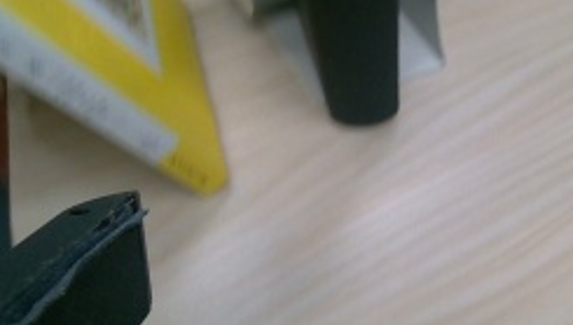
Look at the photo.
Query: Estimate the camera's range to the spot at pixel (209, 104). Use inches. Tell me briefly.
Result: 10.6 inches, roughly.
Query: Estimate the camera's range to the spot at pixel (291, 246). Use inches. Tell me briefly.
Result: 9.1 inches, roughly.
Query: Estimate the camera's range to the spot at pixel (232, 164). Use inches. Tell me briefly.
Result: 10.2 inches, roughly.
Query: Estimate the camera's range to the spot at pixel (445, 305). Use inches. Tell me briefly.
Result: 8.4 inches, roughly.
